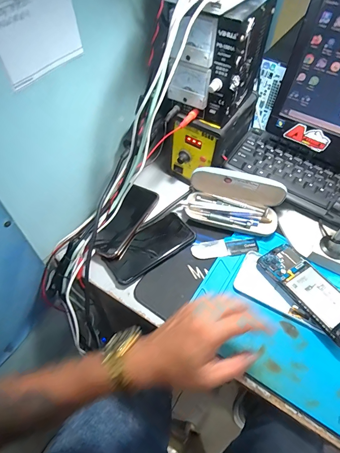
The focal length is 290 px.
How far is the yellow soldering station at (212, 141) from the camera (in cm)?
53.7
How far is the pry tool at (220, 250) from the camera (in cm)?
48.1
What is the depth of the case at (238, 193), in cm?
49.2
